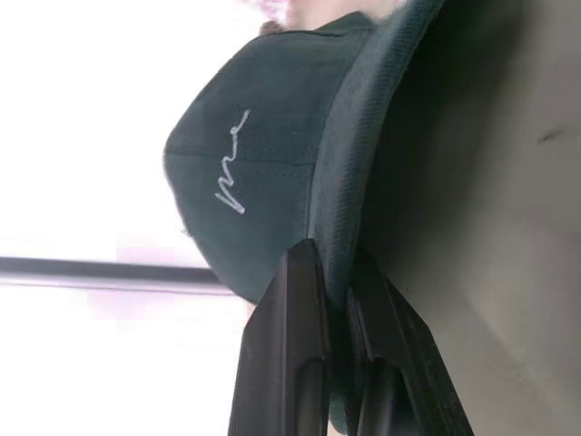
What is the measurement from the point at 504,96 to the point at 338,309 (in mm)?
73

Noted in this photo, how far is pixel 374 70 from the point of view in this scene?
7.4 cm

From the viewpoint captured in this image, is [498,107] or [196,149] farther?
[196,149]

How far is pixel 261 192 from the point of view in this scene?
15.2 centimetres

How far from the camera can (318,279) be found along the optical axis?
7.1 cm

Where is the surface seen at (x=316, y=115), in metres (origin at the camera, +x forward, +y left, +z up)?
(0.140, -0.010, 0.041)

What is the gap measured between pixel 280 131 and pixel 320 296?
3.76 inches

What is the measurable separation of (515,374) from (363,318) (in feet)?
0.170

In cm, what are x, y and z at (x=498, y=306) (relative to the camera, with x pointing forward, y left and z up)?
(9.2, -5.4, -2.3)

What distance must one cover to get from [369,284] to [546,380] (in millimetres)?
49

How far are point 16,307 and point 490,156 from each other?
3.087 ft

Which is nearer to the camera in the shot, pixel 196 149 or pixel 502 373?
pixel 502 373

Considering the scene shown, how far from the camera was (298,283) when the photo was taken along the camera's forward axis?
0.228 ft

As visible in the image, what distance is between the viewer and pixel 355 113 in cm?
7.5

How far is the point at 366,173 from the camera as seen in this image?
73 mm

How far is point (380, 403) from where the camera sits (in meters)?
0.061

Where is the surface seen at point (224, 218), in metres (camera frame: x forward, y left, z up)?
(0.172, 0.032, 0.000)

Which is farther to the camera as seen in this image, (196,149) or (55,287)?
(55,287)

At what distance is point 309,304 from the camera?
66 mm

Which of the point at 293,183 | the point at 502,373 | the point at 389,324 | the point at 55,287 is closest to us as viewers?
the point at 389,324

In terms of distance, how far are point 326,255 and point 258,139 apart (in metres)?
0.092

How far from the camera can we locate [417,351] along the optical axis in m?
0.063

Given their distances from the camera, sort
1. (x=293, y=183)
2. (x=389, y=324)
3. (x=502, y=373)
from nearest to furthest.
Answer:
(x=389, y=324) → (x=502, y=373) → (x=293, y=183)
